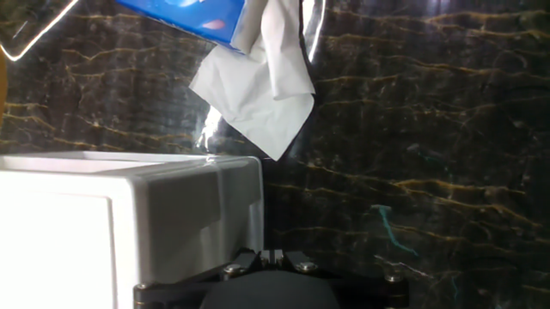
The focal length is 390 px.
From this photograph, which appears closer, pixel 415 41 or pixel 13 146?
pixel 415 41

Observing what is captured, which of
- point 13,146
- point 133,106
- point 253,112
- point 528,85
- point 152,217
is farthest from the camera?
point 13,146

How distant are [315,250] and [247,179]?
0.100 meters

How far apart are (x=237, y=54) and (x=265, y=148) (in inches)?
3.83

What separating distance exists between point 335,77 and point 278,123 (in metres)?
0.070

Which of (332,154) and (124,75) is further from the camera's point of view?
(124,75)

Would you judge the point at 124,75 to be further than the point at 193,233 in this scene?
Yes

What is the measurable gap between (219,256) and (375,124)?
0.182 m

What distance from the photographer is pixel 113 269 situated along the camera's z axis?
0.220 m

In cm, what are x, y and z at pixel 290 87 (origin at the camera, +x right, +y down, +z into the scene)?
(1.2, -5.7, 34.5)

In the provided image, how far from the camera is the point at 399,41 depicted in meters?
0.349

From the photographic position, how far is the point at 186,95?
0.415 metres

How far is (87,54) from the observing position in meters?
0.451

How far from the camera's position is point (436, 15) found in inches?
13.36

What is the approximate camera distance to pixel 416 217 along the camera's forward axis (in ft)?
1.146

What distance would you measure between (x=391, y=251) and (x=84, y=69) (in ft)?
1.281

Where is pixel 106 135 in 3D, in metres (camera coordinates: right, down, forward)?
(-0.197, -0.018, 0.448)

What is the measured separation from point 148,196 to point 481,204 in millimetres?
274

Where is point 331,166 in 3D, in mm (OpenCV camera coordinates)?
(51, 16, 371)

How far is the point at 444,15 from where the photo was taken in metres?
0.337

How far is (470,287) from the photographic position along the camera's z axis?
0.338 m

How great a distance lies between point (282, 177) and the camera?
0.386m

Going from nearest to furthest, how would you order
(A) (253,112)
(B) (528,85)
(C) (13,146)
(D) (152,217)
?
(D) (152,217) < (B) (528,85) < (A) (253,112) < (C) (13,146)
